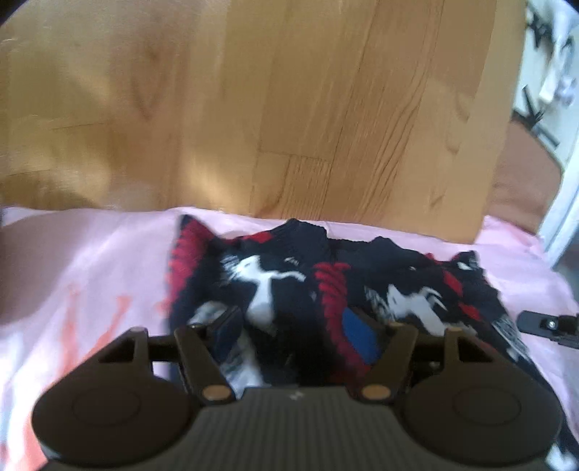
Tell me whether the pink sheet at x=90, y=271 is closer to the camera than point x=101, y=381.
No.
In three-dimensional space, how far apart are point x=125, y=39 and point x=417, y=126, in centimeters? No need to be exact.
Roughly 33 cm.
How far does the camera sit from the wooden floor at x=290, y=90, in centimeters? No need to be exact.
Roughly 23 cm.
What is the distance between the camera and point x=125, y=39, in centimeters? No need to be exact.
Roughly 16 cm.
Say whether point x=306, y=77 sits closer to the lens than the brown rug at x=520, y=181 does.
Yes.
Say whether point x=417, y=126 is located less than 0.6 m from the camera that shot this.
Yes.
